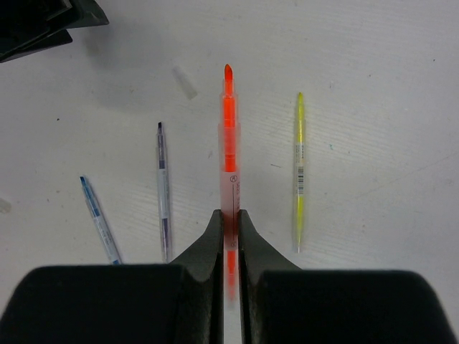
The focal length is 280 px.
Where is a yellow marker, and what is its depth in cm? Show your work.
Pixel: (299, 172)
Endpoints: (298, 251), (300, 92)
Span in the image = √((300 − 298)² + (251 − 92)²) = 159 px
Real span ≈ 14.6 cm
Depth = focal length × real span / span in the image = 280 × 14.6 / 159 = 25.7 cm
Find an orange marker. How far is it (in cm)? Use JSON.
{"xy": [228, 136], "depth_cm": 11.9}
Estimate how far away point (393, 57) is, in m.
0.243
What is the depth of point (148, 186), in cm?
28.1
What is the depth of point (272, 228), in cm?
26.6
